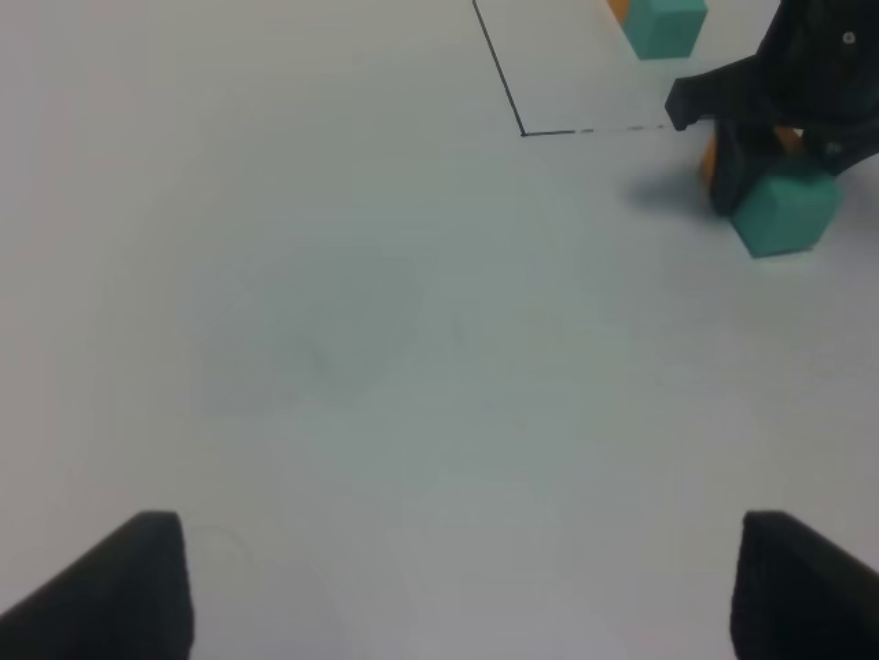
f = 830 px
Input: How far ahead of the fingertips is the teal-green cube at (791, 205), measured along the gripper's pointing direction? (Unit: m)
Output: 0.344 m
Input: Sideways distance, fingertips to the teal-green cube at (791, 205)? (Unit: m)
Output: 0.186 m to the right
